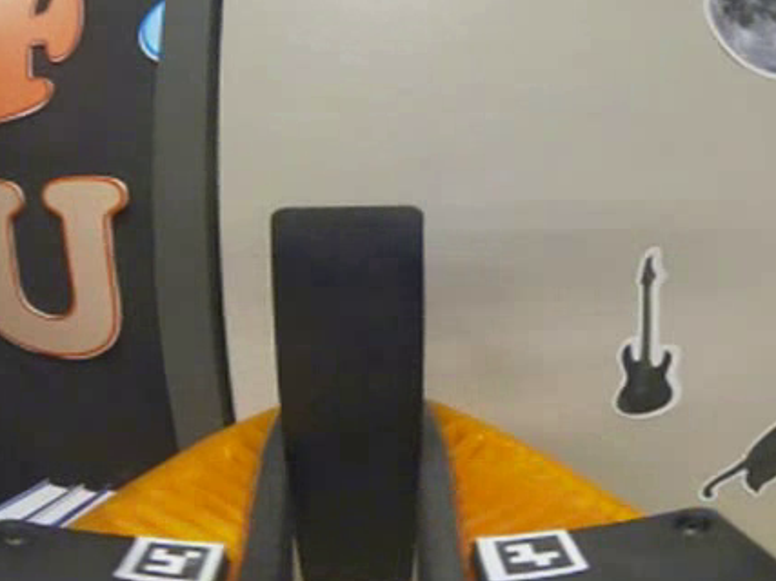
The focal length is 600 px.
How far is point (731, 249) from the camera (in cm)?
15.9
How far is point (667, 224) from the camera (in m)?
0.16
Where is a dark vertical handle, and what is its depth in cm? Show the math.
Location: (344, 315)
Opposite edges: (280, 399), (422, 396)
Apparent span = √((422 − 280)² + (399 − 396)²) = 142 px
True span ≈ 3.0 cm
Depth = focal length × true span ÷ apparent span = 600 × 3.0 ÷ 142 = 12.7 cm
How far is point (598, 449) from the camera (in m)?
0.16
